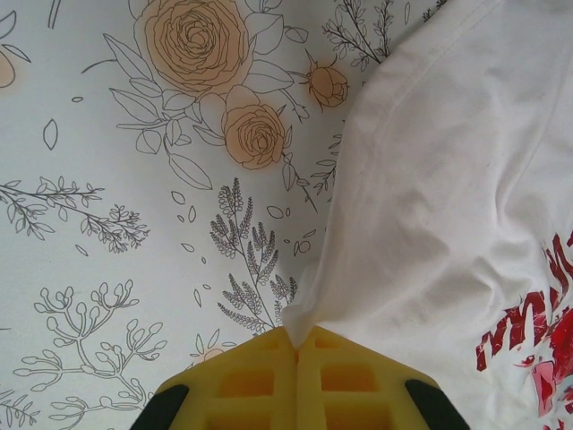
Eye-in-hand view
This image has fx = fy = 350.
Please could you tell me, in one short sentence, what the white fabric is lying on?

The white fabric is lying on a floral-patterned surface.

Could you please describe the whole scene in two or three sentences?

A yellow two-fingered gripper reaches in from the bottom edge, with its tips together at the edge of a piece of white fabric. The fabric has a red printed design and lies over a pale surface patterned with orange roses and dark line drawings of leaves and branches.

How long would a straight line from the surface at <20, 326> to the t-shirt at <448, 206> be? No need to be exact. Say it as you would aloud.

Twenty centimetres.

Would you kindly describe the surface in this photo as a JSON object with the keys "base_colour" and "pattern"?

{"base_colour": "white", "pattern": "orange roses with line-drawn leaves and branches"}

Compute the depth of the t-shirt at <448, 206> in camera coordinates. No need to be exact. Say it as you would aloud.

Nineteen centimetres.

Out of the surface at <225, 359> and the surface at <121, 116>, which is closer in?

The surface at <225, 359>.

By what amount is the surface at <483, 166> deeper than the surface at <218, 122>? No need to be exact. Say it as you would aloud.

Six centimetres.

